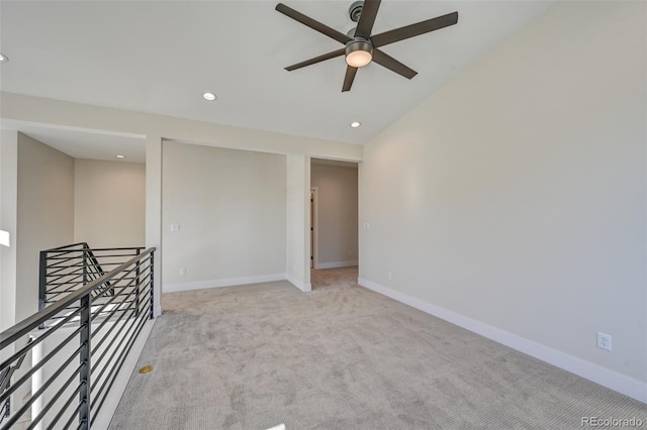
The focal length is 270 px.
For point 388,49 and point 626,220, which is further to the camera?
point 388,49

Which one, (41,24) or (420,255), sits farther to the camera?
(420,255)

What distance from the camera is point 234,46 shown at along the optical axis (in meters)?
2.61

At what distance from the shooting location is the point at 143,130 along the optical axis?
11.2ft

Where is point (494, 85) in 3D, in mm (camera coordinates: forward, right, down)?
(2895, 1856, -1407)

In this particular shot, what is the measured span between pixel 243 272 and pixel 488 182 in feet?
14.2

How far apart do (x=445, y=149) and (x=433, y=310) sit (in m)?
2.12

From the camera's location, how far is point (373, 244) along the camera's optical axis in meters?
4.75

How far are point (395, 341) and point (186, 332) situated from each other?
2.32 metres

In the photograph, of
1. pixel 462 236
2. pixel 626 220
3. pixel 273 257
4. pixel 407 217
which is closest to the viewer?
pixel 626 220

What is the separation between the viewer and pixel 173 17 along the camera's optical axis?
2.26 meters

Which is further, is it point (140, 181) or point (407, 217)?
point (140, 181)

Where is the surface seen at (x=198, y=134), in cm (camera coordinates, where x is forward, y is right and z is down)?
(371, -173, -112)

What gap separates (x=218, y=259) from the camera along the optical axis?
5.00m

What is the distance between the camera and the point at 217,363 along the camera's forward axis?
2393 mm

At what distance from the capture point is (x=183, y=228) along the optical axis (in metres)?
4.76

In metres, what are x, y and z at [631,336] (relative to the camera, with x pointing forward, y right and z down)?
(2.00, 2.31, 0.91)

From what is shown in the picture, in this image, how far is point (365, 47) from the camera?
2031mm

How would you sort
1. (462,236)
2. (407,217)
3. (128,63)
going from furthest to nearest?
(407,217) → (462,236) → (128,63)

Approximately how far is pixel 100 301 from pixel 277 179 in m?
3.85

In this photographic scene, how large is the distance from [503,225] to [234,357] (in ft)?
9.90

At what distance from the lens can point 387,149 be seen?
14.5 ft

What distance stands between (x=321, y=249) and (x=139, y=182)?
14.4 feet
